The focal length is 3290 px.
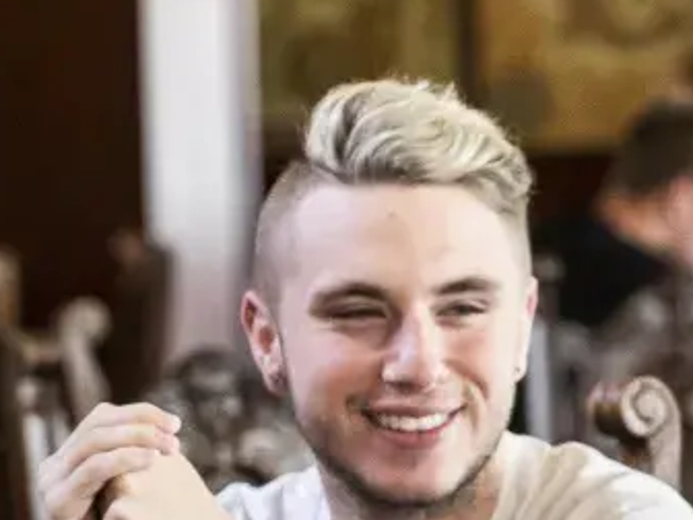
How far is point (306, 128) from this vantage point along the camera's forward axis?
7.53ft

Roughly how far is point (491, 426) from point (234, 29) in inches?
154

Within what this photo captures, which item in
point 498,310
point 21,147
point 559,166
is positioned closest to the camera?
point 498,310

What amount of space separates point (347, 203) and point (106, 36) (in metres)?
3.61

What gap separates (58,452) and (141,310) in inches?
136

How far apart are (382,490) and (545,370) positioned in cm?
224

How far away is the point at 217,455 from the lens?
3031 millimetres

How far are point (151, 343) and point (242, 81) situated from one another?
828 millimetres

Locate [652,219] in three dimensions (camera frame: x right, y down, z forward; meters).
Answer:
(0.56, -0.07, 6.03)

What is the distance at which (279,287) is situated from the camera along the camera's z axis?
227 cm

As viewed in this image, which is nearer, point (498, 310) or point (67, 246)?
point (498, 310)

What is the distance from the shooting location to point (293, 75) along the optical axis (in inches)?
388

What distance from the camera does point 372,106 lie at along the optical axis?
223 cm

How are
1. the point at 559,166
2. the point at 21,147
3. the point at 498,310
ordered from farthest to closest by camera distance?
the point at 559,166 → the point at 21,147 → the point at 498,310

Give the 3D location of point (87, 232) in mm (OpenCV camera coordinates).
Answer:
(-449, -49, 5882)

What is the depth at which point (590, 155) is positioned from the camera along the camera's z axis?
30.9ft

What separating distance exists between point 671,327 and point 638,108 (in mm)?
5334

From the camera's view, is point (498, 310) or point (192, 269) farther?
point (192, 269)

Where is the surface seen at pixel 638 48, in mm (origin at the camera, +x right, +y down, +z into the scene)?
(844, -616, 9558)

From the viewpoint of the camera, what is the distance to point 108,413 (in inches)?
79.9

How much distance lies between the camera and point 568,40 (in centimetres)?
963

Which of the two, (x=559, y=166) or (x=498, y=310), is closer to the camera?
(x=498, y=310)

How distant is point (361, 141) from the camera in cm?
222
